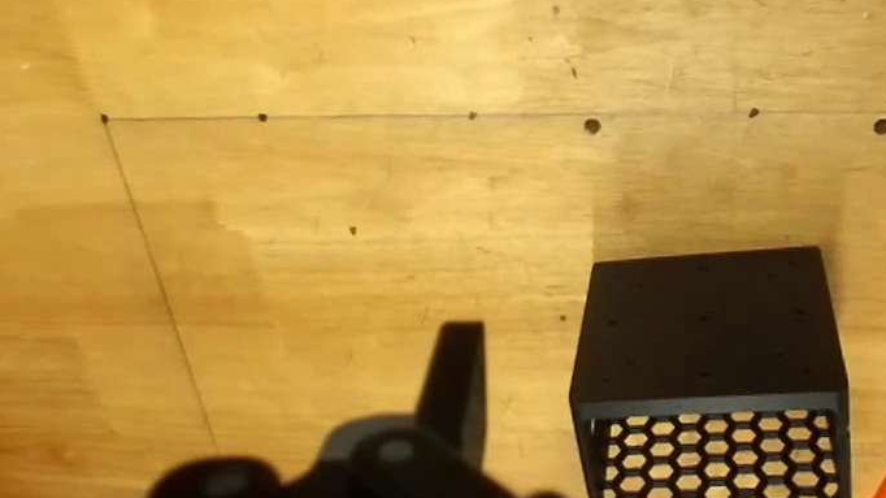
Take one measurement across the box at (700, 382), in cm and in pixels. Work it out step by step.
Physical span ≈ 13.4 cm
Opposite edges: (570, 386), (845, 379)
Apparent span = √((845 − 570)² + (386 − 379)²) = 275 px
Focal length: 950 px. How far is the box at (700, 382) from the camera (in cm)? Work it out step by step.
Depth = focal length × physical span / apparent span = 950 × 13.4 / 275 = 46.3 cm
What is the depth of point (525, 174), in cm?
56.5
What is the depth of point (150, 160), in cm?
59.8
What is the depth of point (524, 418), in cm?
65.9
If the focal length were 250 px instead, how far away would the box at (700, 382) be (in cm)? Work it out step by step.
Depth = focal length × physical span / apparent span = 250 × 13.4 / 275 = 12.2 cm
